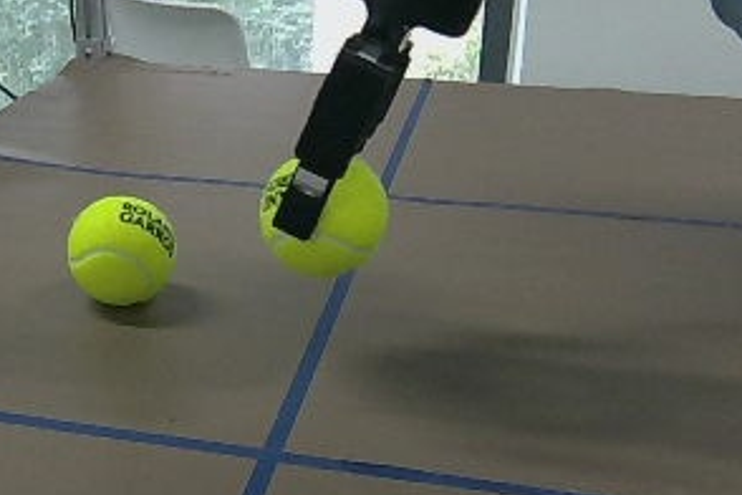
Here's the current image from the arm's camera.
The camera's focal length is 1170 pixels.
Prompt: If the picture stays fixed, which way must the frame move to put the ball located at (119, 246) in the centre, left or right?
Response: left

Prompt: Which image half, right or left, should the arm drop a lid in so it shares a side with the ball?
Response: left

